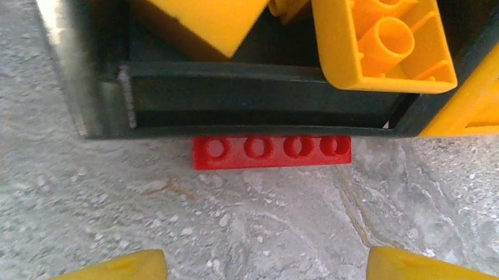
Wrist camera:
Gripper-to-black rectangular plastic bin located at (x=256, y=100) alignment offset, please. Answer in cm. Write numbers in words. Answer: Left: zero centimetres / up: four centimetres.
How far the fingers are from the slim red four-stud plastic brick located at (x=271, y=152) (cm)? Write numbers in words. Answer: Four centimetres.
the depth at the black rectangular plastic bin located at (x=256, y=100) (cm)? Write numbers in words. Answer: Ten centimetres.
